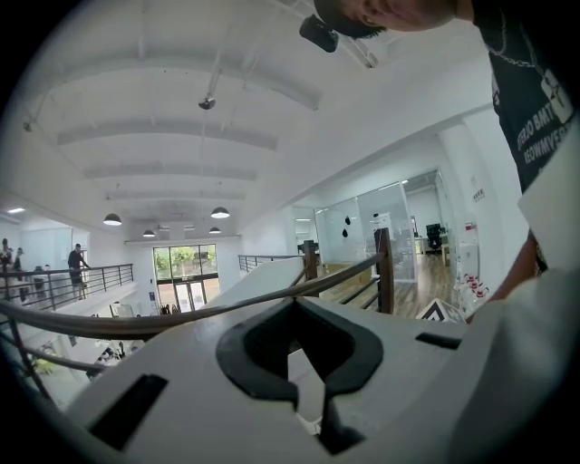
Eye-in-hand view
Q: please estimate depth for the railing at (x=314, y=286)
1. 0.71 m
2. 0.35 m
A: 1
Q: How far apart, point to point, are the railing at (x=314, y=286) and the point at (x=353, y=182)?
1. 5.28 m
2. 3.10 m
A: 2
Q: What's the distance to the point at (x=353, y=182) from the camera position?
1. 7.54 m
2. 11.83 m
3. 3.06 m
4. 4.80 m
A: 3
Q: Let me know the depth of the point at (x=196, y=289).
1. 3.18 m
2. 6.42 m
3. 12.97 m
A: 2
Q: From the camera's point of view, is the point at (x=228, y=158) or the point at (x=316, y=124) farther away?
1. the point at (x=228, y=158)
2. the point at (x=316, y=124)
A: 1
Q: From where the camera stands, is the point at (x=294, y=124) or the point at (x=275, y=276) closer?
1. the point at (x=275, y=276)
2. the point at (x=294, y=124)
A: 1
